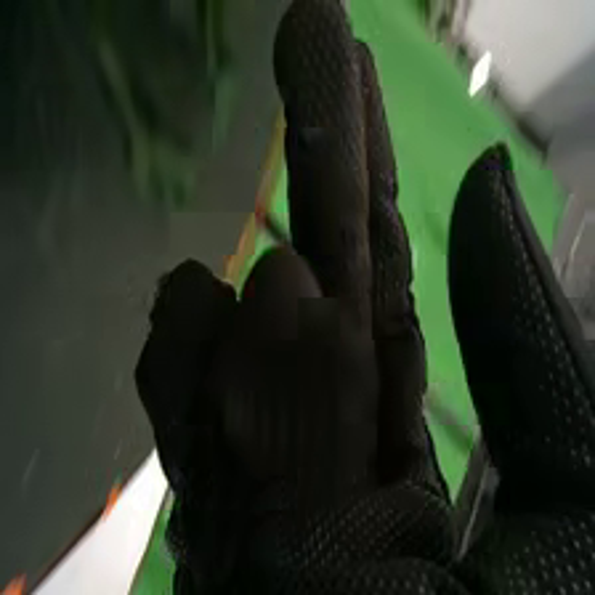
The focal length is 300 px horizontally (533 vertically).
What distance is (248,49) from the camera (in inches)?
7.76

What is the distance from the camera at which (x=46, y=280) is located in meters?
0.097

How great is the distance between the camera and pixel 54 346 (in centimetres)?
11.1

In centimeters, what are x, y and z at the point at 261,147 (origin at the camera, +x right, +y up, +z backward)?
(-4.1, 8.8, -31.7)

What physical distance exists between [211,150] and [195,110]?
1.44 inches

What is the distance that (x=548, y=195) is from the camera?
4.747 ft

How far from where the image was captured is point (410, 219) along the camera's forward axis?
130.1cm

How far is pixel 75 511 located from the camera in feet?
0.567

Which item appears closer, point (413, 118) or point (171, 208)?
point (171, 208)

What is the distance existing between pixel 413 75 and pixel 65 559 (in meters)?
1.417

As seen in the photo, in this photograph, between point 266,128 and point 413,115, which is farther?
point 413,115

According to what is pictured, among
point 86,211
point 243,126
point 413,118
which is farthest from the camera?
point 413,118

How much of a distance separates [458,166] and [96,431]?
1427 mm

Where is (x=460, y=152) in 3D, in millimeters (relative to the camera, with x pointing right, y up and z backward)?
(697, 349, -1297)

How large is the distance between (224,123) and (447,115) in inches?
53.09

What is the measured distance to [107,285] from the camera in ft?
0.431

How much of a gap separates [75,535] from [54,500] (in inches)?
1.84

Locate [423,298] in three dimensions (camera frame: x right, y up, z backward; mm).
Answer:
(554, -9, -1347)

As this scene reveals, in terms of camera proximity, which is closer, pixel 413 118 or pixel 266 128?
pixel 266 128

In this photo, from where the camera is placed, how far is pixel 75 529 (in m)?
0.181

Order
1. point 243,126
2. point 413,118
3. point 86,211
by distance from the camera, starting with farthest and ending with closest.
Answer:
point 413,118 → point 243,126 → point 86,211

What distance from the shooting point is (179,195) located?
16.9 centimetres
